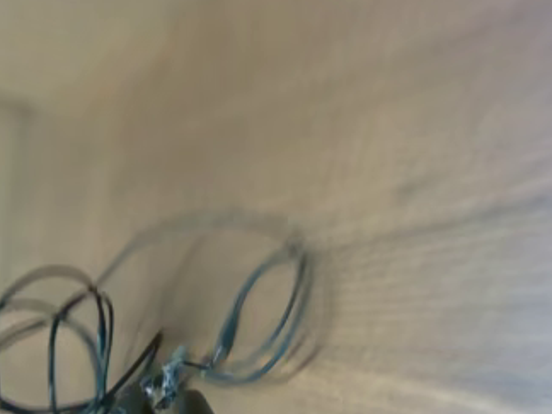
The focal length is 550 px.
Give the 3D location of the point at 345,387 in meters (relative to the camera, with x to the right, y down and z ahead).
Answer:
(0.044, 0.119, 0.378)

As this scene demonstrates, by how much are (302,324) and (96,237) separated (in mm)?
392

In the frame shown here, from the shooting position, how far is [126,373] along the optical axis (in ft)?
1.898

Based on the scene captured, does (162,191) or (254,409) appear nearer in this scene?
(254,409)

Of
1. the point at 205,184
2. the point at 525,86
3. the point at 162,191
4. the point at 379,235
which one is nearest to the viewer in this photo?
the point at 525,86

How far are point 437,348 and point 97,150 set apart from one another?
57.0cm

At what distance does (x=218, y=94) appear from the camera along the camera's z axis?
0.561 m

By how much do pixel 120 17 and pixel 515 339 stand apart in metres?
0.554

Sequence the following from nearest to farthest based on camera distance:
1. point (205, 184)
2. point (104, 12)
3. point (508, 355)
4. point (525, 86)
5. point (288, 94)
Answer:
1. point (508, 355)
2. point (525, 86)
3. point (288, 94)
4. point (205, 184)
5. point (104, 12)

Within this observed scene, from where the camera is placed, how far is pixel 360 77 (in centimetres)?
42.7

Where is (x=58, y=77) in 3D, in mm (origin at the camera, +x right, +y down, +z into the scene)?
(-340, -205, 827)

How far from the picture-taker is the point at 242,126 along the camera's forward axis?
1.708 ft

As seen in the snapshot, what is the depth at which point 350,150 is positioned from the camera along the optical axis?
0.420 meters

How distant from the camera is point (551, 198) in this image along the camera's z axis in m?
0.313

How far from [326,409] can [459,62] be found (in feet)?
0.790

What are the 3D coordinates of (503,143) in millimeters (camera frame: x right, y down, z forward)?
(125, -35, 338)

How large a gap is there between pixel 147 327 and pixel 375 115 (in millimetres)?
323

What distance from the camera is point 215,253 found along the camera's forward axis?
1.678 feet

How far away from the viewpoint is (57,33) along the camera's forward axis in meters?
0.695

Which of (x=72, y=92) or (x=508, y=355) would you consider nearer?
(x=508, y=355)

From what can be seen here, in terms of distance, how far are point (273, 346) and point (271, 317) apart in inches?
0.88

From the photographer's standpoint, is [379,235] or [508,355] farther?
[379,235]

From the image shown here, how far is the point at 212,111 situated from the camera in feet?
1.847
